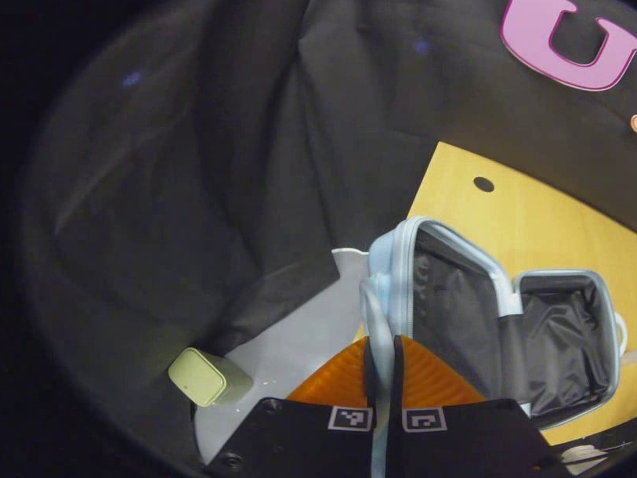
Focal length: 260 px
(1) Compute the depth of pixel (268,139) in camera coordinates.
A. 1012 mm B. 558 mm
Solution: B.
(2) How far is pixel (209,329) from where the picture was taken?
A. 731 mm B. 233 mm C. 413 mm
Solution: A.
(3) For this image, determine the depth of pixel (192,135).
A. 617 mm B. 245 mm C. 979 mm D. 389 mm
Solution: D.
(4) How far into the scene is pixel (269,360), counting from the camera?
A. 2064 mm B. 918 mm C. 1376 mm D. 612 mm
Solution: B.
